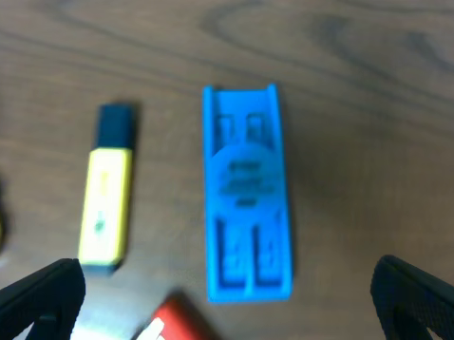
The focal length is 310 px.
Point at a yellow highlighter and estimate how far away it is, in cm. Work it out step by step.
Location: (109, 167)
Edge pixels: (99, 272), (118, 104)
Span in the image = sqrt((118 - 99)**2 + (272 - 104)**2) = 169 px
Real span ~ 11.6 cm
Distance = focal length * real span / span in the image = 310 * 11.6 / 169 = 21.3 cm
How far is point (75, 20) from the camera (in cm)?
25.6
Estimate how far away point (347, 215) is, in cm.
22.7
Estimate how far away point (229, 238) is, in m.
0.203
